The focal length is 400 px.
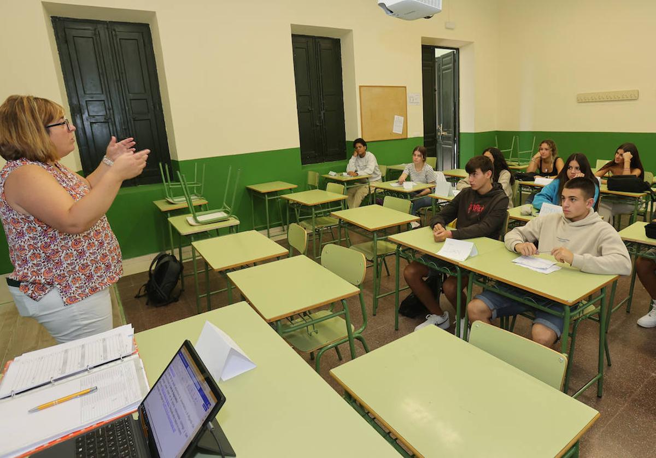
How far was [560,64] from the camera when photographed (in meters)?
6.39

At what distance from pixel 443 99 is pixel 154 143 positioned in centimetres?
530

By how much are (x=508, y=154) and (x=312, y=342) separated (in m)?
6.74

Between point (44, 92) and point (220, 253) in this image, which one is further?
point (44, 92)

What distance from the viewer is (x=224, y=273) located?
240 centimetres

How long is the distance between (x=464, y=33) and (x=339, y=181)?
11.9 ft

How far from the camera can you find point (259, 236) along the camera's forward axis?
2.97m

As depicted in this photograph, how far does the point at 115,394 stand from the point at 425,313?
7.82 ft

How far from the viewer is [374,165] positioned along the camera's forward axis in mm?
5582

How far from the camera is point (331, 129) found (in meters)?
6.12

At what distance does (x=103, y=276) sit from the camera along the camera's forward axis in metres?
1.51

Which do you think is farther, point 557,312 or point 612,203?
point 612,203

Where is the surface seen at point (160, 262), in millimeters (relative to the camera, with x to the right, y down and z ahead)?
(-1533, 308, 3619)

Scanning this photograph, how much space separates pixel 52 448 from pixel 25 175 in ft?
2.76

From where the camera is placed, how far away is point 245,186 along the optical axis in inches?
204

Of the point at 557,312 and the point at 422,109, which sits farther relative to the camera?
the point at 422,109

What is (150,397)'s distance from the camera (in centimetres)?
105

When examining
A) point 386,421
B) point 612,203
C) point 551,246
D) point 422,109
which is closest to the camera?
point 386,421

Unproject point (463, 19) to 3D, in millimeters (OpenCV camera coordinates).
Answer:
(2299, -3563, 6723)

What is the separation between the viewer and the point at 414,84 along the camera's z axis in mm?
6402

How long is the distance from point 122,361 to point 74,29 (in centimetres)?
443

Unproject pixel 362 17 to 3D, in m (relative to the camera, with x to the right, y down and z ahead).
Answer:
(0.49, -3.03, 5.67)

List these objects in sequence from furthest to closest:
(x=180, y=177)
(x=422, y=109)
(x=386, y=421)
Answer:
(x=422, y=109)
(x=180, y=177)
(x=386, y=421)
